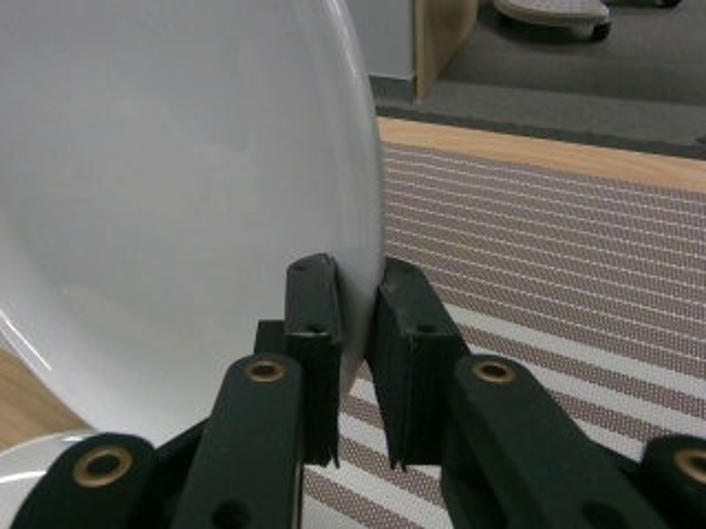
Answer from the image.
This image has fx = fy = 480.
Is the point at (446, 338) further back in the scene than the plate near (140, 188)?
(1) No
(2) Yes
(1)
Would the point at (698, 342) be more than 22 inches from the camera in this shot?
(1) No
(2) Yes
(1)
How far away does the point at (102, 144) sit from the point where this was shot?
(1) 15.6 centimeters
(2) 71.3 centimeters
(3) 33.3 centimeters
(1)
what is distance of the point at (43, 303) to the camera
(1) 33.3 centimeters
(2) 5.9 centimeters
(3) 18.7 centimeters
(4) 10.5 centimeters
(3)
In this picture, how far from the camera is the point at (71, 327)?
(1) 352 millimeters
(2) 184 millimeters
(2)
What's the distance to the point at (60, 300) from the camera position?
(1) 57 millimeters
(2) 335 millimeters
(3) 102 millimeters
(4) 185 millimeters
(4)
